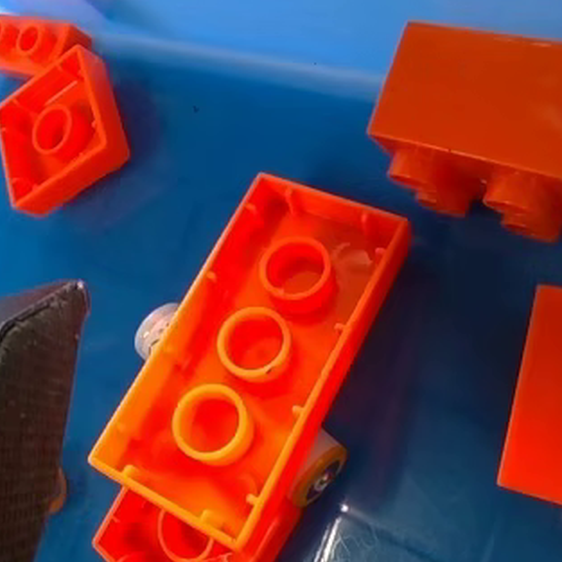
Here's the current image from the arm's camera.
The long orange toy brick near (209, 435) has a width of 3.3 cm.
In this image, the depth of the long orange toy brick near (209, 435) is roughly 13.0 cm.
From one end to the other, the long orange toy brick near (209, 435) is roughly 6.5 cm.
